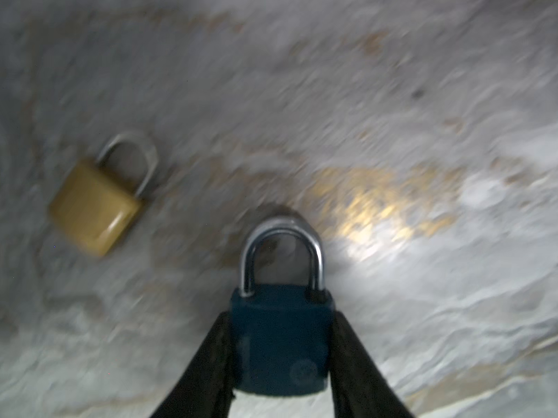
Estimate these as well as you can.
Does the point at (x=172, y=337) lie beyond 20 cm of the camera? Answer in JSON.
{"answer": false}
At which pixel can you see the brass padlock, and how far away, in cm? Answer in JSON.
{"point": [95, 206], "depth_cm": 7.9}
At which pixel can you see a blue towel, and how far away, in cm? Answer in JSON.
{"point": null, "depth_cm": null}
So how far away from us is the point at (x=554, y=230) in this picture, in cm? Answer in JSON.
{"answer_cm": 8.8}
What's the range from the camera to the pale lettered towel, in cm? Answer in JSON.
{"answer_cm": null}
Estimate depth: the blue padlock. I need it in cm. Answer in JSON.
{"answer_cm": 8.3}
